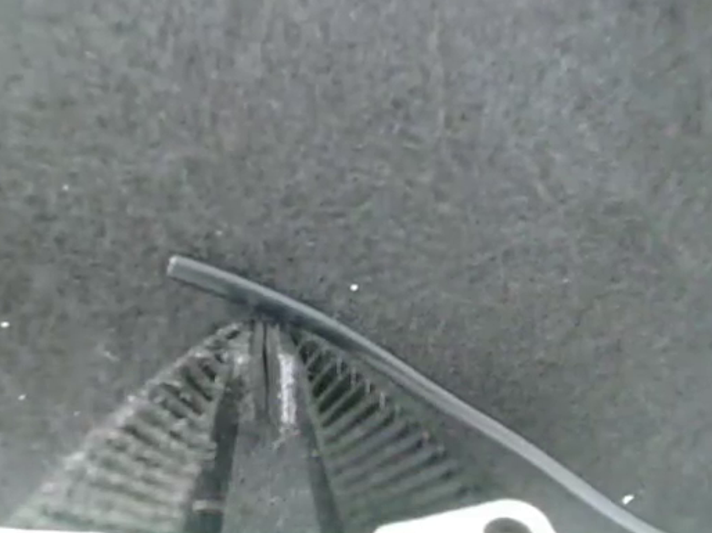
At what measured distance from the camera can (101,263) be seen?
0.110m

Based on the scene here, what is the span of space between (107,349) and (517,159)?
8.2cm

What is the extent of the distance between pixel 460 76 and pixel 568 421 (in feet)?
0.235

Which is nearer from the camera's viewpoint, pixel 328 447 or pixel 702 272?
pixel 328 447

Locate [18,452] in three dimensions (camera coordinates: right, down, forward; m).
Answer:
(-0.066, 0.036, 0.120)

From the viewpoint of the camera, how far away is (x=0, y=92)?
9.9 centimetres

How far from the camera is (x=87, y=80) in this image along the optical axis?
3.92 inches

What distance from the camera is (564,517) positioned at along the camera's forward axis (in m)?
0.139

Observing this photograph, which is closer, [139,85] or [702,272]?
[139,85]

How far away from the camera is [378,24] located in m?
0.101

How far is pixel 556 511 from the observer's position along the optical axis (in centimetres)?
13.9

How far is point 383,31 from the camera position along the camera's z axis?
10.2 centimetres

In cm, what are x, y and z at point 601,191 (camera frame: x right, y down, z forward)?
(4.4, -1.3, 11.5)

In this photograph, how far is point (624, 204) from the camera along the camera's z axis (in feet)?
0.383

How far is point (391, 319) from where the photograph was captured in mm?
119

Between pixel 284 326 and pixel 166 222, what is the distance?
2.8 centimetres

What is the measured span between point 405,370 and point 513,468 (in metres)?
0.033

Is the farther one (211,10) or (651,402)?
(651,402)

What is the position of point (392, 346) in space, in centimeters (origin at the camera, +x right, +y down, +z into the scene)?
(0.7, 1.5, 12.1)

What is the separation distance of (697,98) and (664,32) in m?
0.013
